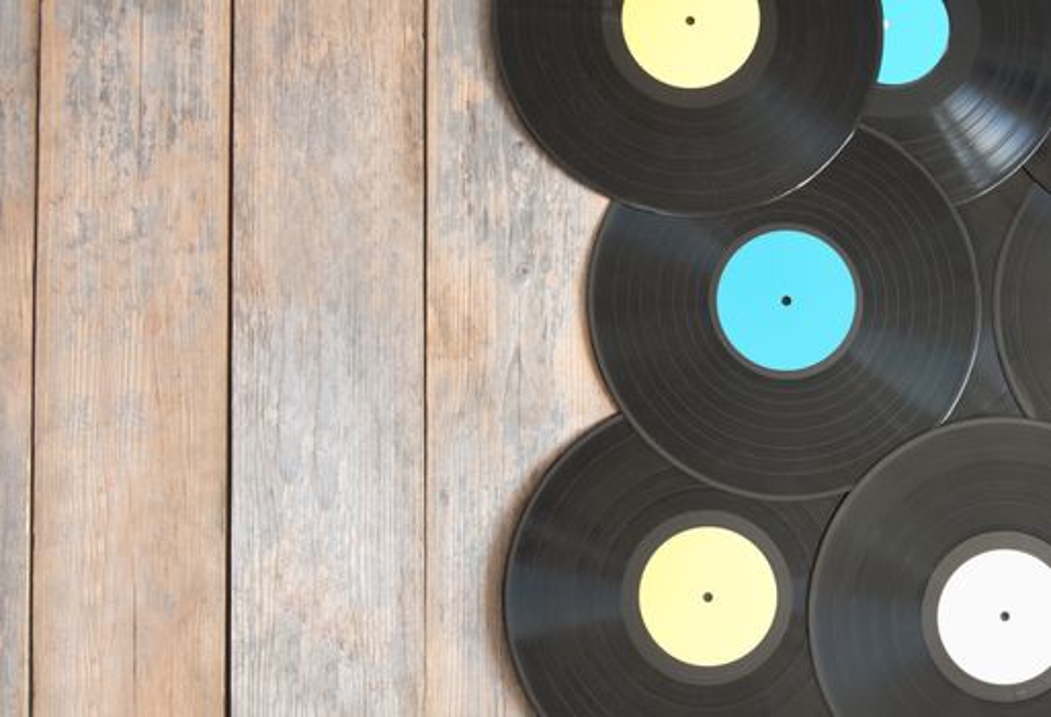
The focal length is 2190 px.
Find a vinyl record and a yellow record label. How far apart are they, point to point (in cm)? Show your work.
Vinyl record: pixel (789, 324), depth ≈ 165.6 cm
Yellow record label: pixel (707, 597), depth ≈ 164.9 cm
Difference across the image ≈ 21.5 cm
Depth difference = 165.6 - 164.9 = 0.7 cm
Straight-line distance = √(difference across the image² + depth difference²) = √(21.5² + 0.7²) = 21.5 cm
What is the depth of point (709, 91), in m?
1.665
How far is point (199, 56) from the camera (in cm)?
168.9
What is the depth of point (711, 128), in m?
1.666
